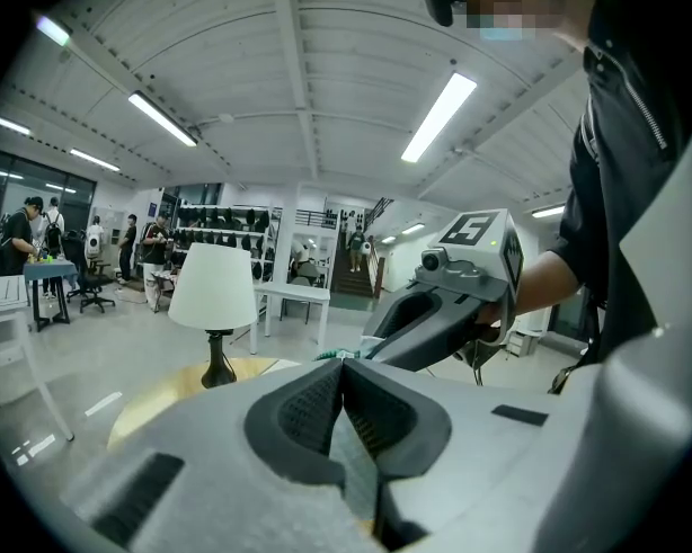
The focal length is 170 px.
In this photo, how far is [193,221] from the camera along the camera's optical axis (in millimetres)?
2482

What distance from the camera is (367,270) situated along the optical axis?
4803mm

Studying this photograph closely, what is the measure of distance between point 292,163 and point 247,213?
1.354 meters

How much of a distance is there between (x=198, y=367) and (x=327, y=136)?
289.4cm

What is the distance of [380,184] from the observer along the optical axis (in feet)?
10.487

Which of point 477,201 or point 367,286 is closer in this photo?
point 477,201

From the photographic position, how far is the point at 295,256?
11.761 feet

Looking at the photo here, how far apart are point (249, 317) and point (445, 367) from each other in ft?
8.205

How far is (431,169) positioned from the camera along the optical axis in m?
2.478

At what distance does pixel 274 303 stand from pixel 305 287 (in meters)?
1.201

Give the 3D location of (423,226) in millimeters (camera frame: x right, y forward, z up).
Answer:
(2308, 4747, 1479)

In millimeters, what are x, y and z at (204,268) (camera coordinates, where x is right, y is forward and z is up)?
(-284, 282, 16)

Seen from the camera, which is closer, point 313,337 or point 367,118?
point 367,118

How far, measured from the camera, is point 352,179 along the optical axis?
3152 millimetres

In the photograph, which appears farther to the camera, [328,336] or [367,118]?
[328,336]

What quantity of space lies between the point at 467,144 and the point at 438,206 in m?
1.820

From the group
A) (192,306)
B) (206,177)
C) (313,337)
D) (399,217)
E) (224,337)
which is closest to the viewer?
(192,306)

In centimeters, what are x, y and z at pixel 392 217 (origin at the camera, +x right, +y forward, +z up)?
(138.5, 479.6, 173.1)

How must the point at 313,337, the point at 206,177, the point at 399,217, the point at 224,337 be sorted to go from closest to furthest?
the point at 224,337, the point at 313,337, the point at 206,177, the point at 399,217

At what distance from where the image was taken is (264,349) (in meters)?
1.867

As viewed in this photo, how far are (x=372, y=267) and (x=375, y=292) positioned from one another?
720 millimetres

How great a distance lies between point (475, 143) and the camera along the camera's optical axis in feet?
4.891

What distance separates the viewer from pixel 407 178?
2.943 metres
